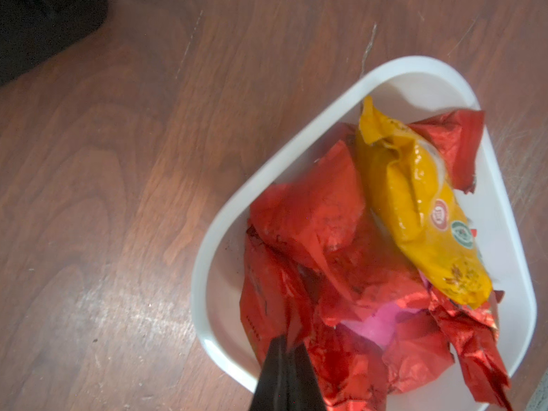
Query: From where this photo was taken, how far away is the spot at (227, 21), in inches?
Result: roughly 5.5 inches
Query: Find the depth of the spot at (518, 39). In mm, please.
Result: roughly 201 millimeters
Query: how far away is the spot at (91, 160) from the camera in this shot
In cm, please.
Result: roughly 13.4 centimeters
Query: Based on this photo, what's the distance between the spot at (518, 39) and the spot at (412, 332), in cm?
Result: roughly 25.7 centimeters
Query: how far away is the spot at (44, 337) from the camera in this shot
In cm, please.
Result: roughly 14.4 centimeters
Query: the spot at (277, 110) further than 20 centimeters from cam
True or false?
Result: false
